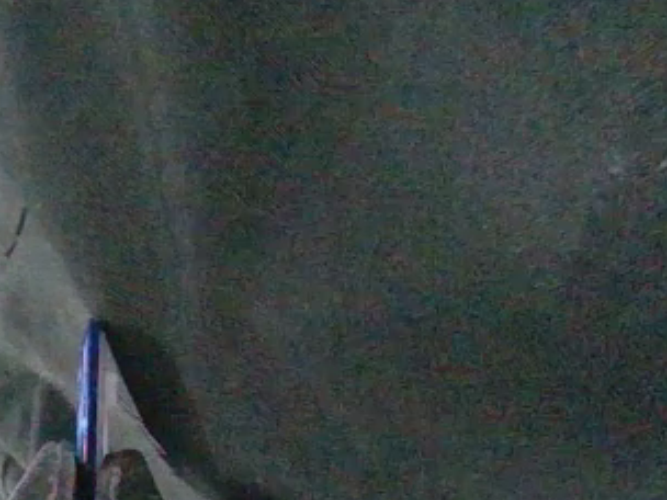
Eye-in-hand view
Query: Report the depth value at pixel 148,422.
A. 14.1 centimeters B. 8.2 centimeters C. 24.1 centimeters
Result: C. 24.1 centimeters
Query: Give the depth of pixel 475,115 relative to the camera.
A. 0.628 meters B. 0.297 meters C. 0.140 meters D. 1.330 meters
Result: C. 0.140 meters
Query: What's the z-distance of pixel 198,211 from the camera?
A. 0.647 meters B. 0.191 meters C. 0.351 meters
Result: B. 0.191 meters
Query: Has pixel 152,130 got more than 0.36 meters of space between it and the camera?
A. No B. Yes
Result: A. No
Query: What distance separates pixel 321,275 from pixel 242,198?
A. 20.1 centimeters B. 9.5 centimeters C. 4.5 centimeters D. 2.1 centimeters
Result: D. 2.1 centimeters
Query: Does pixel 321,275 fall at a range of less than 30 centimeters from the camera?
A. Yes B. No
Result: A. Yes
